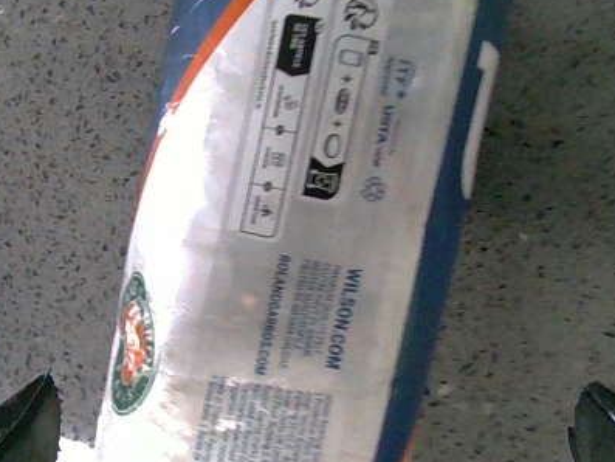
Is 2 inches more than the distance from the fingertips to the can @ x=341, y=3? no
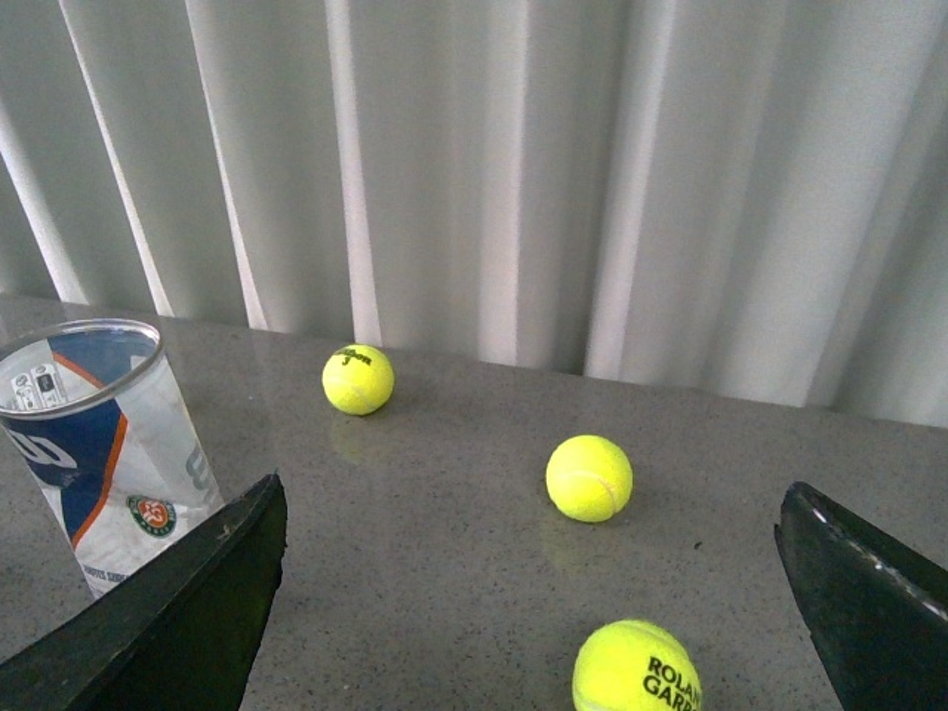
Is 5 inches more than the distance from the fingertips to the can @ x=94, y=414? no
